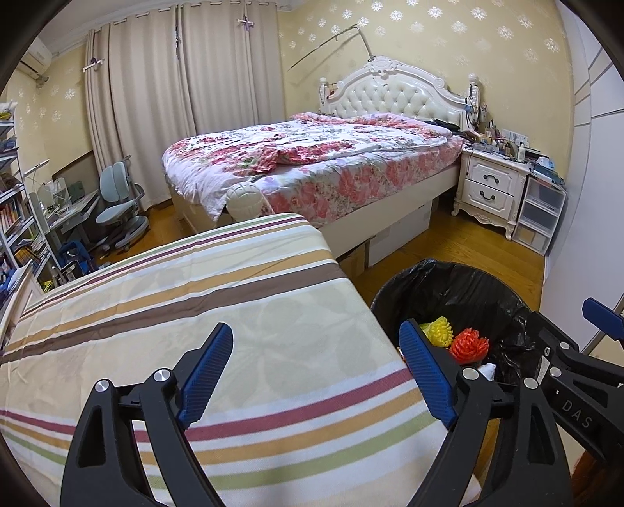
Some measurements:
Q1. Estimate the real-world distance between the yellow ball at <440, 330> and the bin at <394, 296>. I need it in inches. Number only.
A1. 3.9

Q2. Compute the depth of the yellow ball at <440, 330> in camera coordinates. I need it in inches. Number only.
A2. 13.4

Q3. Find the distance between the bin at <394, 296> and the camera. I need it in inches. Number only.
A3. 14.0

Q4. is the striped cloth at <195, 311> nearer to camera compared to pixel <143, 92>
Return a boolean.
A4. True

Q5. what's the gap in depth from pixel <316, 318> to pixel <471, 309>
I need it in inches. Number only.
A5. 4.7

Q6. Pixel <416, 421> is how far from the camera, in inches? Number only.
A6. 5.2

